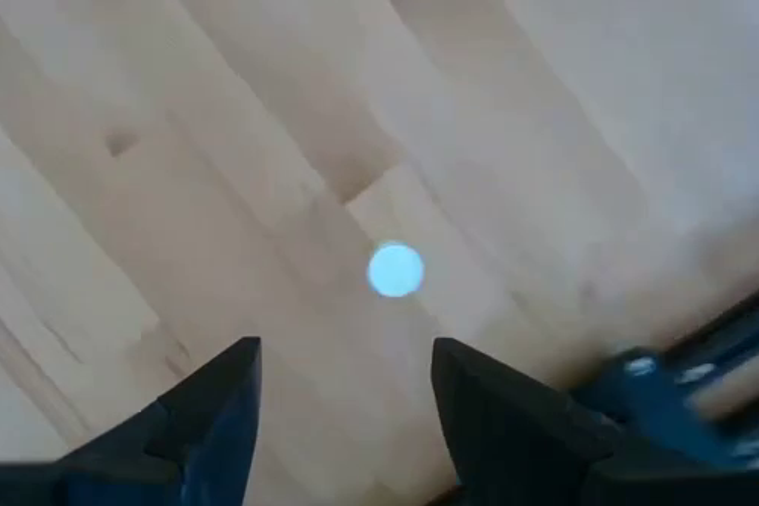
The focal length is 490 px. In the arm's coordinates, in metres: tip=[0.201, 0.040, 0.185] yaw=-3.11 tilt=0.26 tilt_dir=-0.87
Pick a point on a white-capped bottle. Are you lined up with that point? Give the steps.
White-capped bottle: at (396, 270)
Where the gripper would land: (378, 250)
Error right in the image ≈ 0.011 m
Error up in the image ≈ -0.012 m
Image right, in the arm's axes = (cos(yaw), sin(yaw)) = (cos(-3.11), sin(-3.11)) = (-1.000, -0.032)
Image up, in the arm's axes = (-sin(yaw), cos(yaw)) = (0.032, -1.000)
Move = error right * image right + error up * image up = 0.011 * (-1.000, -0.032) + (-0.012) * (0.032, -1.000) = (-0.011, 0.012) m
Goal = tip + move = (0.201, 0.040) + (-0.011, 0.012) = (0.190, 0.052) m
Length of the move = sqrt((-0.011)^2 + 0.012^2) = 0.016 m
Lined up (within 0.02 m)? 0.016 < 0.02, so yes
